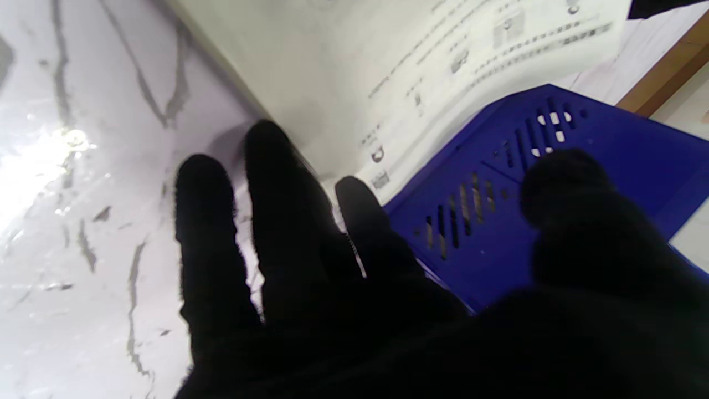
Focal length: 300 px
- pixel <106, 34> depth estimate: 7.5 cm
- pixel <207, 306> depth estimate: 8.6 cm
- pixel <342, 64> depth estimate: 12.3 cm
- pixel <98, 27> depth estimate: 7.3 cm
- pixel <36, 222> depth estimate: 8.5 cm
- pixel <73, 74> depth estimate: 7.5 cm
